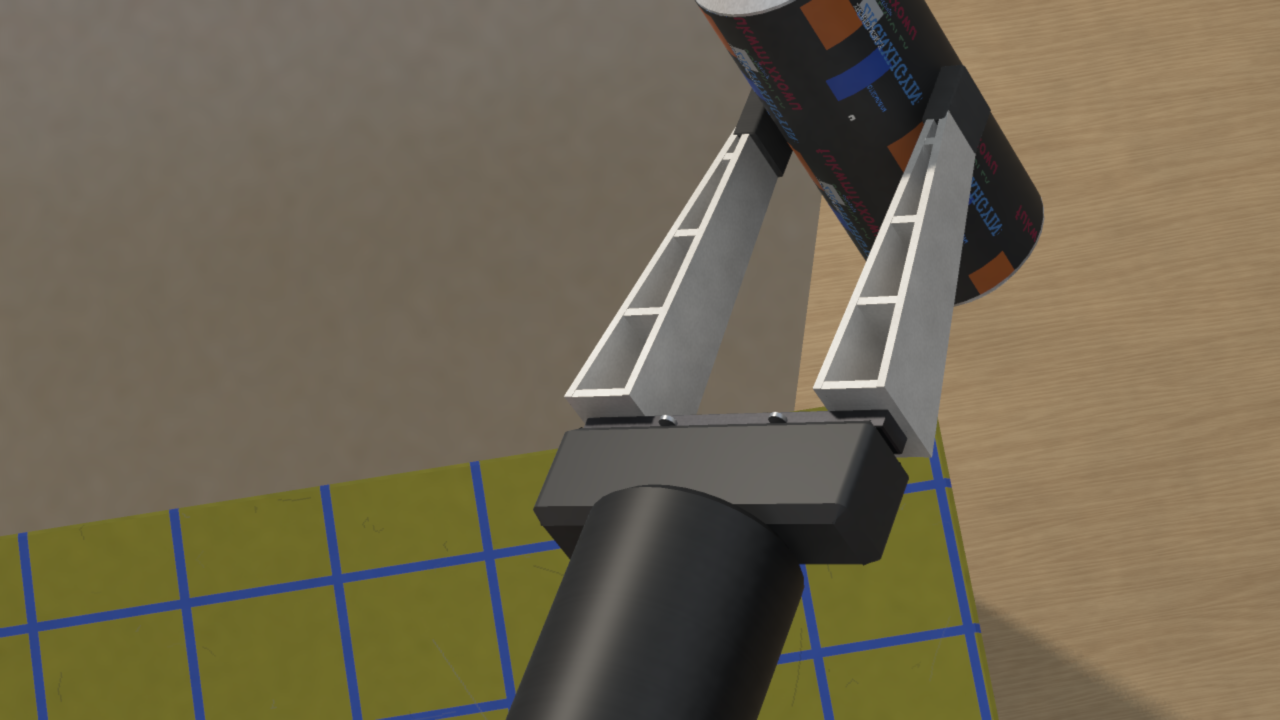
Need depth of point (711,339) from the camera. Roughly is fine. Its depth is about 1.0 metres.
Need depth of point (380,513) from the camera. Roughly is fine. Its depth is about 1.3 metres.
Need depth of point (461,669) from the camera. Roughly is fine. Its depth is about 1.2 metres.
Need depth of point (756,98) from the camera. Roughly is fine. Its depth is about 1.0 metres.
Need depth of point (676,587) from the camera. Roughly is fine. Its depth is about 0.9 metres.
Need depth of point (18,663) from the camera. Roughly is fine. Its depth is about 1.2 metres.
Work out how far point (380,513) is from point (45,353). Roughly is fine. About 0.4 metres.
